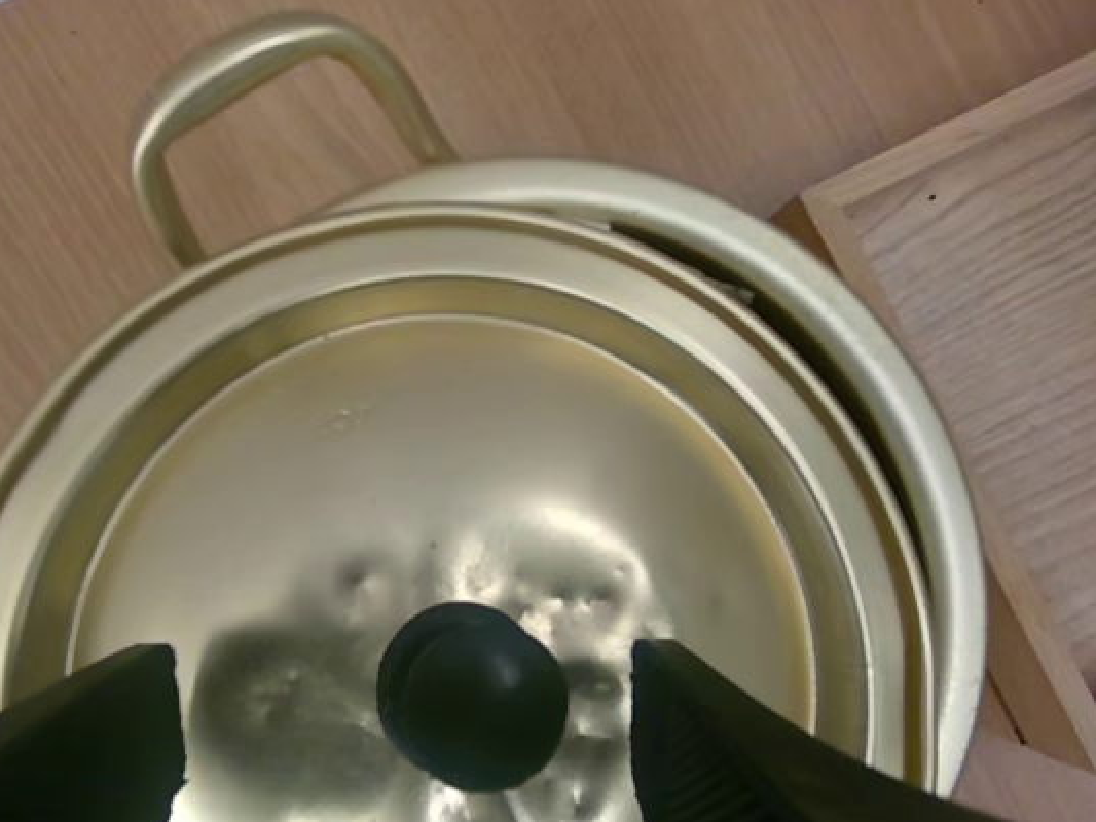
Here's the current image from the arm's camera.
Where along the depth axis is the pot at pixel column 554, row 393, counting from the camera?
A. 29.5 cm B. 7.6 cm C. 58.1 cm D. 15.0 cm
D
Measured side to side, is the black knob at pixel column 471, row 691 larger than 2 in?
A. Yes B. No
B
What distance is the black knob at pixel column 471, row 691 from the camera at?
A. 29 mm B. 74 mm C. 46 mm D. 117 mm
D
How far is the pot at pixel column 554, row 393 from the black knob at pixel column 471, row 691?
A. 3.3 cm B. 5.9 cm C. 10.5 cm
B
